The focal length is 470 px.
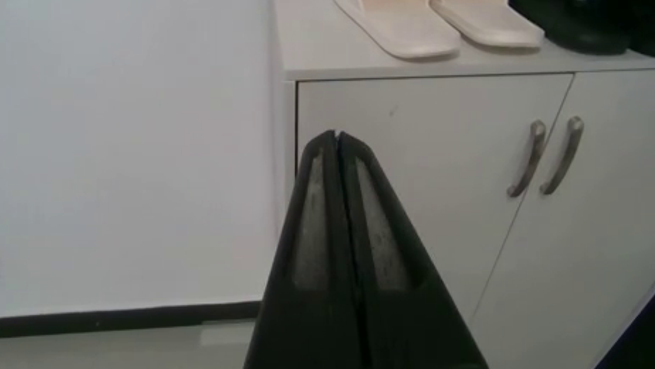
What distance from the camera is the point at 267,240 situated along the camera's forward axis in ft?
2.57

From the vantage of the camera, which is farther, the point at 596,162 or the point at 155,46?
the point at 155,46

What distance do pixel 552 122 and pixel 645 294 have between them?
0.34m

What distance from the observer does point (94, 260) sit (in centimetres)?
75.8

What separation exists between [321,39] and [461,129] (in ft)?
0.44

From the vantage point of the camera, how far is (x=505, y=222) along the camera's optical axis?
0.47 metres

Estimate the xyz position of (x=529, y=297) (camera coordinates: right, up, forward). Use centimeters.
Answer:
(23.9, -13.4, 57.1)

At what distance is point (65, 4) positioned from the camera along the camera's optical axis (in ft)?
1.64

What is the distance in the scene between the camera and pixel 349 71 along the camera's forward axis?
0.32m

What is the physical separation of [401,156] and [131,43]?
368mm

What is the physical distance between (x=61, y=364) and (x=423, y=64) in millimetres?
849

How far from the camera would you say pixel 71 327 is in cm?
84.6

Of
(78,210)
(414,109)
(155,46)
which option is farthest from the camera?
(78,210)

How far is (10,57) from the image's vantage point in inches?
20.68

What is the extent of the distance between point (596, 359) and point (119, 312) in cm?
78.5

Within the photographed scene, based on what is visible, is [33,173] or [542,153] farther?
[33,173]

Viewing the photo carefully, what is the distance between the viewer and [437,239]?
0.47m

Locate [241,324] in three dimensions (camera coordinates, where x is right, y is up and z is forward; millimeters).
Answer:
(-169, -271, 903)

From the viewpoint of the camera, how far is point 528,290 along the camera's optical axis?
22.02 inches

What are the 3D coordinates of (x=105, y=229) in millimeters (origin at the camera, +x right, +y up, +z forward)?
(-354, -71, 717)

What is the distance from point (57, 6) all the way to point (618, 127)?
0.59 meters

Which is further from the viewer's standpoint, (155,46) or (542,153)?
(155,46)

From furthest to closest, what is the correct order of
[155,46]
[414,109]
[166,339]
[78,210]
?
1. [166,339]
2. [78,210]
3. [155,46]
4. [414,109]
